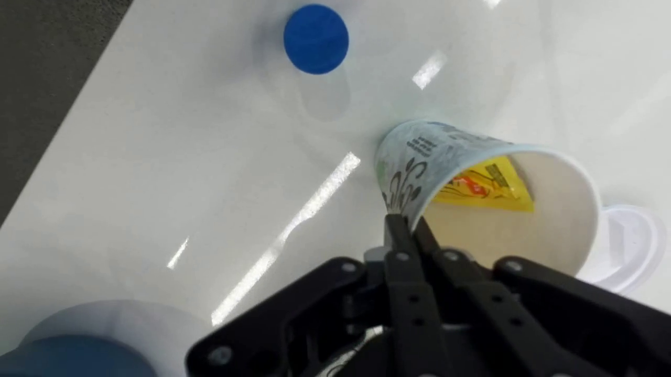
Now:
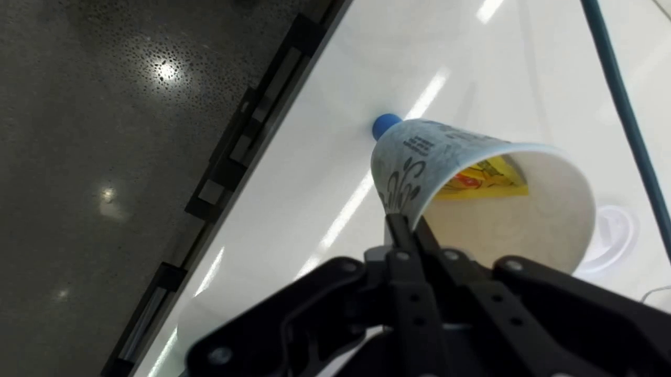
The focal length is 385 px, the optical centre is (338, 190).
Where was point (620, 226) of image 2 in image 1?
[635, 242]
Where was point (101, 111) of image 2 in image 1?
[48, 57]
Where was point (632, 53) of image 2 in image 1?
out of view
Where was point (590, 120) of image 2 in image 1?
[615, 74]
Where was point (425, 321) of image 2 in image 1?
on the gripper
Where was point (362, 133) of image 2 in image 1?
[266, 40]
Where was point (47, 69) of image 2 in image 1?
out of view
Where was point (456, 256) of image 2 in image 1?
on the gripper
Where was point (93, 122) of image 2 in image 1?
[38, 70]
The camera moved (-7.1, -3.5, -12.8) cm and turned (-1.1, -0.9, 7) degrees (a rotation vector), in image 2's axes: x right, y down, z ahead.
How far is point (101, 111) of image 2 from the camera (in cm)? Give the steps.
Match in image 1: (48, 57)
Lens distortion: small
Corrected for the turn = (48, 57) rotated by (1.1, 0.9, -7) degrees = (41, 86)
Shift in x = 41 - 101 = -60 px
Pixels from centre = 41 - 338 = -297 px
Depth = (focal length * move right - pixels from centre * move ahead) / shift = (385 * (-7.1) - (-297) * (-12.8)) / (-60) = (-2733.5 - 3801.6) / (-60) = -6535.1 / (-60) = 108.9 cm
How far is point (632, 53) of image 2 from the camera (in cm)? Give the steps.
Match in image 1: out of view, so can't triangulate
Depth by eye ~ 35.3 cm
